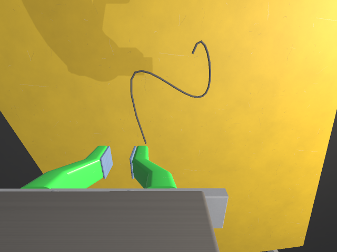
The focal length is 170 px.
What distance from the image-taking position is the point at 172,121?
0.390m

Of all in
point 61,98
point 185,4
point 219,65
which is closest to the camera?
point 185,4

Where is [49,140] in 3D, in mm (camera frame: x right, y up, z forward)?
(-291, -37, 405)

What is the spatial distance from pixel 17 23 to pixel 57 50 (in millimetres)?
74

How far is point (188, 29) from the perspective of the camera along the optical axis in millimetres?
311

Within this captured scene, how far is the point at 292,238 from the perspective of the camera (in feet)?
1.964

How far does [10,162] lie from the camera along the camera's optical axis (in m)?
1.519

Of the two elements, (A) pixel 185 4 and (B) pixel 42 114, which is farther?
(B) pixel 42 114

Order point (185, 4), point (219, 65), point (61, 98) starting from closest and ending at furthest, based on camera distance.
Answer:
point (185, 4), point (219, 65), point (61, 98)

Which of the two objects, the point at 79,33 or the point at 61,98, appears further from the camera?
the point at 61,98

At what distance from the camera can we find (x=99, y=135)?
402 millimetres

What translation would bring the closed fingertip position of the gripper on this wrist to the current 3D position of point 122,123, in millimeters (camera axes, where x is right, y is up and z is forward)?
(-75, 28, 265)

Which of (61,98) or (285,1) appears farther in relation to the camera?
(61,98)

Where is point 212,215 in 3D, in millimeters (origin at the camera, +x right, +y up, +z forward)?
(21, -43, 79)

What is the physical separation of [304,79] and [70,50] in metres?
0.486

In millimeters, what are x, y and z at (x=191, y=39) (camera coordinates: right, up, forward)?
(44, 167, 318)

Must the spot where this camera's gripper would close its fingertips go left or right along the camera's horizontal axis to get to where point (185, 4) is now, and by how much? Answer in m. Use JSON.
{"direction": "right", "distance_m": 0.064}

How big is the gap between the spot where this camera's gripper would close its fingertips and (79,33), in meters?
0.300

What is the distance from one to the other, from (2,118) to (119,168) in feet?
4.952

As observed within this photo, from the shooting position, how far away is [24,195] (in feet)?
0.228

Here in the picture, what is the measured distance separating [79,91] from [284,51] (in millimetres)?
429

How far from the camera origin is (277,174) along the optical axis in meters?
0.467

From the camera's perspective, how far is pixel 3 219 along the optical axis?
0.060m

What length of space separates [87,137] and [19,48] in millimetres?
216

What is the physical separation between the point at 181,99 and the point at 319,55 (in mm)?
291

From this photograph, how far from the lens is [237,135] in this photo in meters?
0.411
